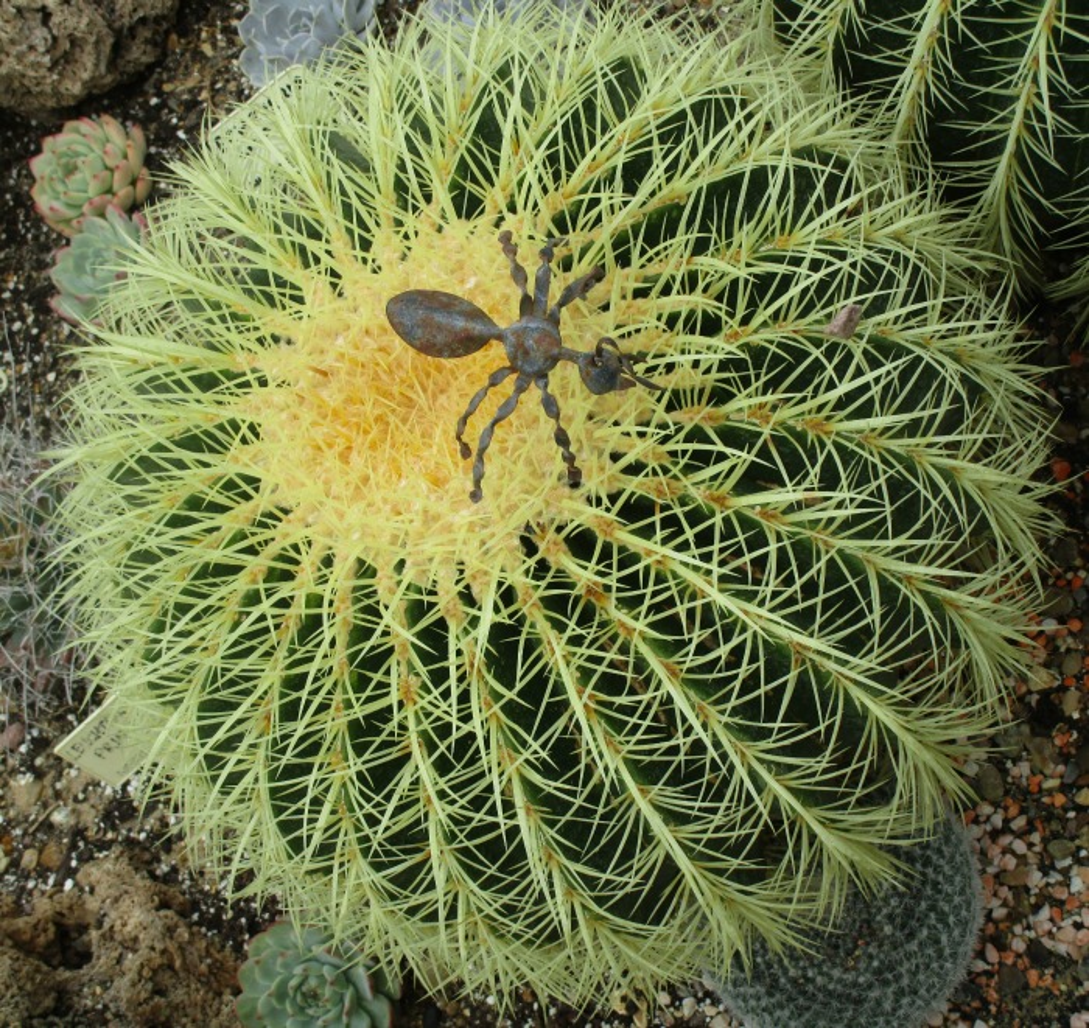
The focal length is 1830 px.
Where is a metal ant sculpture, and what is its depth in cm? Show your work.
Position in the image: (520, 344)
Edge pixels: (386, 304), (663, 388)
Span in pixels = √((663 - 386)² + (388 - 304)²) = 289 px
Physical span ≈ 13.5 cm
Depth = focal length × physical span / span in pixels = 1830 × 13.5 / 289 = 85.5 cm
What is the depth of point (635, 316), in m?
0.922
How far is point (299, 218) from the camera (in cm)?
102.8
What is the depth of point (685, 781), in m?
0.922
